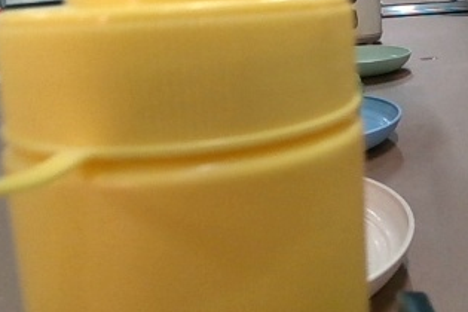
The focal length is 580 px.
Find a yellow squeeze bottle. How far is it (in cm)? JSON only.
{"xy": [193, 277], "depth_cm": 7.8}
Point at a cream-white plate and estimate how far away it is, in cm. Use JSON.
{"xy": [388, 216], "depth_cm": 36.0}
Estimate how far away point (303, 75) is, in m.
0.085
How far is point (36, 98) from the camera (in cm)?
7.6
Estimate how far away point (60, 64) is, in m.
0.075
